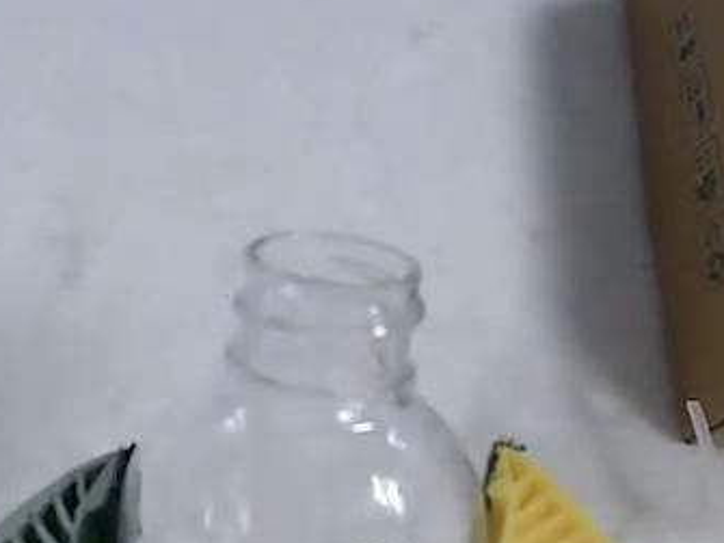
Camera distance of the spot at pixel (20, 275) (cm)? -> 23.7 centimeters
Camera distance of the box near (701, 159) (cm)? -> 27.3 centimeters
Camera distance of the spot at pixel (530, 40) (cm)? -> 32.0 centimeters
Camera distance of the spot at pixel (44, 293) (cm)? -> 23.6 centimeters
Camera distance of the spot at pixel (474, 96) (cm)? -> 30.3 centimeters
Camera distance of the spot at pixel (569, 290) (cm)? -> 27.4 centimeters
